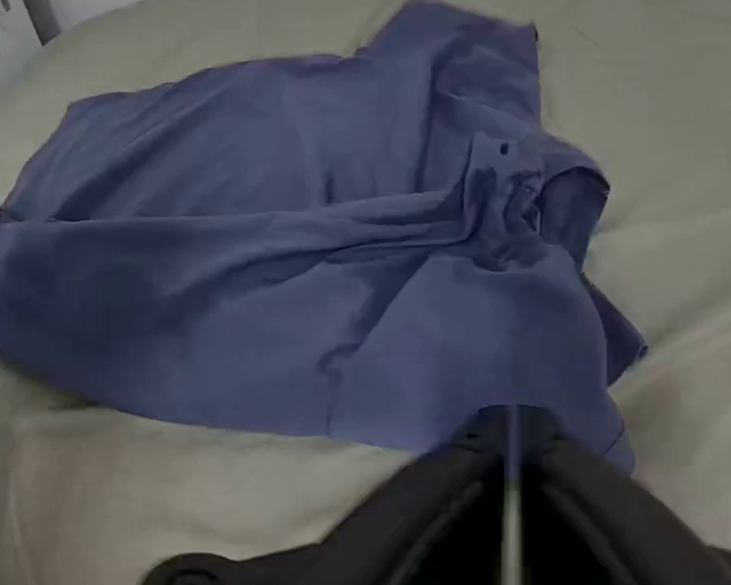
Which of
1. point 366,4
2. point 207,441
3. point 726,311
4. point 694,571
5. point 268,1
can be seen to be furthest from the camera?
point 268,1

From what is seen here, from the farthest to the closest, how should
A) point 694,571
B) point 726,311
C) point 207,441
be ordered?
point 207,441 → point 726,311 → point 694,571

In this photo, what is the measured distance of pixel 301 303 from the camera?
22.5 cm

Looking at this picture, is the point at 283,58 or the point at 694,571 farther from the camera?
the point at 283,58

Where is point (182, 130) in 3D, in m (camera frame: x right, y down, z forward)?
(-0.177, -0.137, 0.388)

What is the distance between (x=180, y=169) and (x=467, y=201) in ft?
0.817

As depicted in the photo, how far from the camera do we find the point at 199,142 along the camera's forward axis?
14.62 inches

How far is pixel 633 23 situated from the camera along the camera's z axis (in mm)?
346

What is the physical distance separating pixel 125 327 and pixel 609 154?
321 mm

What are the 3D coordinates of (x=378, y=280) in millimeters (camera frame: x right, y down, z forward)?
(6, -6, 222)

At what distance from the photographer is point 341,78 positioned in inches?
14.06

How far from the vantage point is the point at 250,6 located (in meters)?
0.625

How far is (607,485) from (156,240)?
26.9 centimetres

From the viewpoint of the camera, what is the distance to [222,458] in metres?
0.220

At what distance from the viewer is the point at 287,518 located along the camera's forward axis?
0.196 metres

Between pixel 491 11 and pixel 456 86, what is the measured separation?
0.192 meters

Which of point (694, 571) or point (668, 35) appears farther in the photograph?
point (668, 35)

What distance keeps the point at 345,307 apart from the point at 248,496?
0.104 m

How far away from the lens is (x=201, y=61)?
0.511 metres

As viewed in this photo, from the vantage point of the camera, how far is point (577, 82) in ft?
1.005

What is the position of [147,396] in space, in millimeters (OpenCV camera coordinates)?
(-124, 60, 238)

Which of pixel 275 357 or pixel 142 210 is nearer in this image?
pixel 275 357

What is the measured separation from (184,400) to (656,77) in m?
0.411
